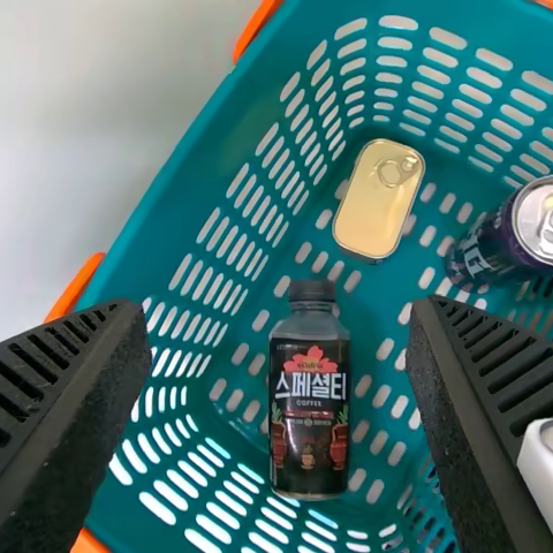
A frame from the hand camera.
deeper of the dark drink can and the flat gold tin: The flat gold tin
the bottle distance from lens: 33.1 centimetres
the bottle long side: 16.1 centimetres
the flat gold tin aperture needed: 5.5 centimetres
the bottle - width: 6.0 centimetres
